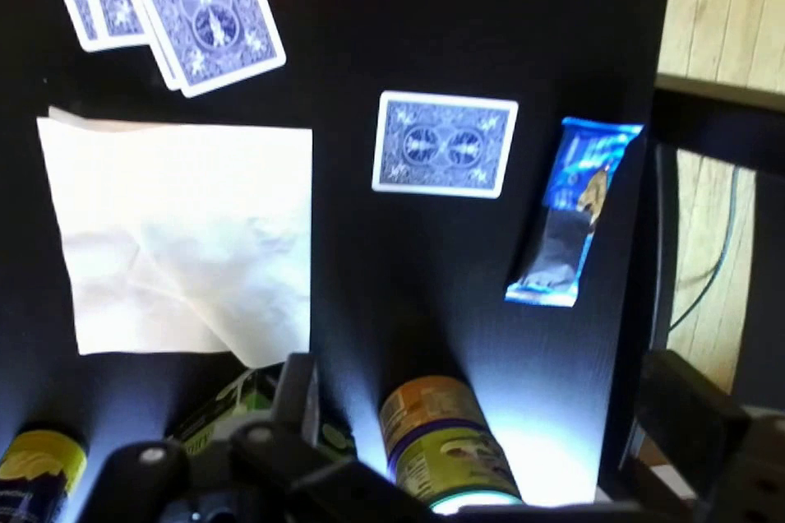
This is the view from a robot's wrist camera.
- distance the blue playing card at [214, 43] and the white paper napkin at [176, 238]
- About 12.3 centimeters.
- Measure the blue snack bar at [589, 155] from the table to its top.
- About 1.6 centimeters.
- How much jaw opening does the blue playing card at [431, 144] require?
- About 8.8 centimeters.
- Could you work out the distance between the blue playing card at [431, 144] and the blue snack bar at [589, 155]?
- About 10.3 centimeters.
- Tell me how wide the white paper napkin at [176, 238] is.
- About 16.0 centimeters.
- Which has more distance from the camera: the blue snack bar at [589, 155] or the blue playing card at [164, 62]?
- The blue snack bar.
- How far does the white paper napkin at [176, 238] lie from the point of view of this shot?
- About 39.5 centimeters.
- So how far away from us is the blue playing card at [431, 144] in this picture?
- About 39.1 centimeters.
